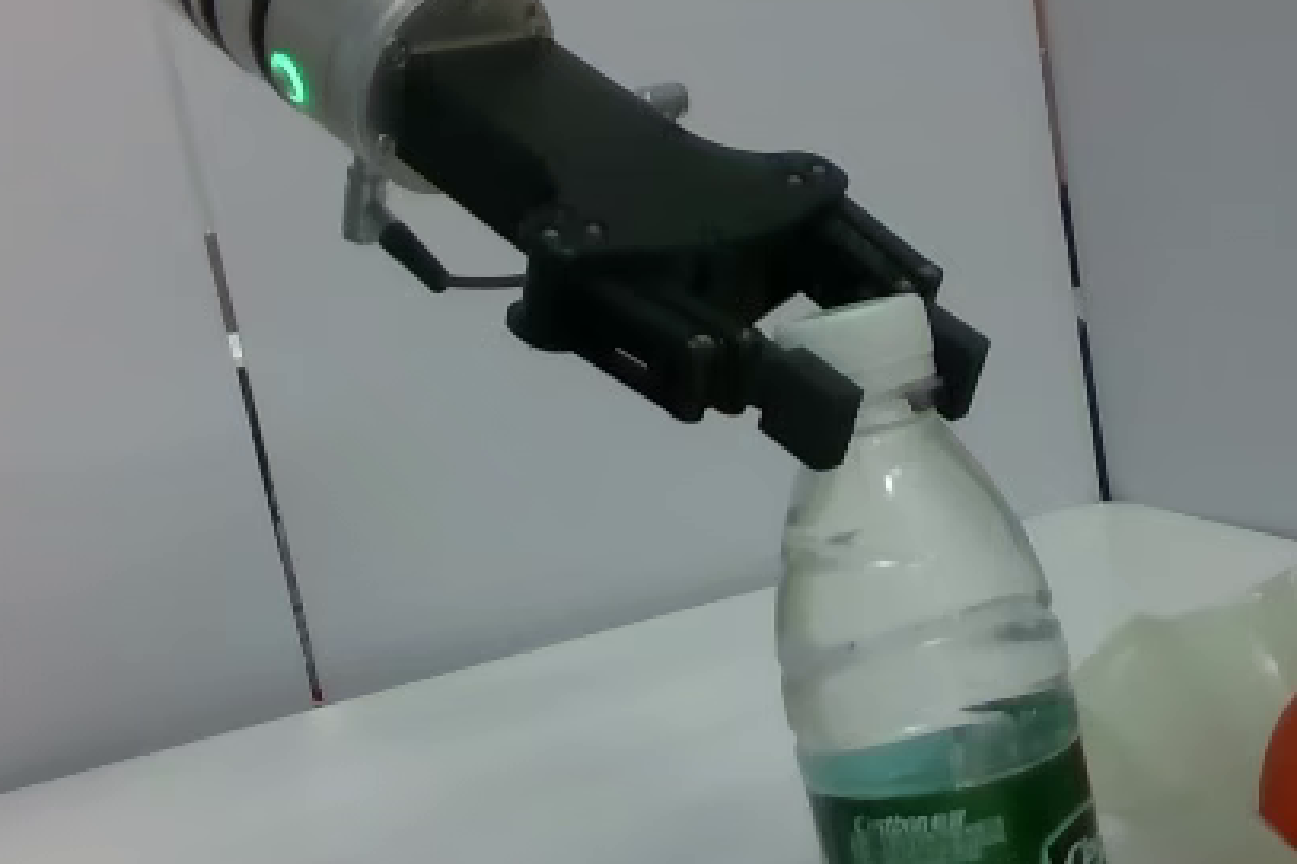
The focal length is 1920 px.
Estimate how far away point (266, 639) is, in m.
0.879
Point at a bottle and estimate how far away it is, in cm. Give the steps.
Pixel: (922, 658)
Edge pixels: (805, 769), (1074, 715)
Apparent size = √((1074 - 805)² + (769 - 715)²) = 274 px
True size ≈ 5.7 cm
Depth = focal length × true size / apparent size = 1920 × 5.7 / 274 = 39.9 cm
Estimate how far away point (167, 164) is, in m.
0.836
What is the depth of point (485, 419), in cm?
89.5
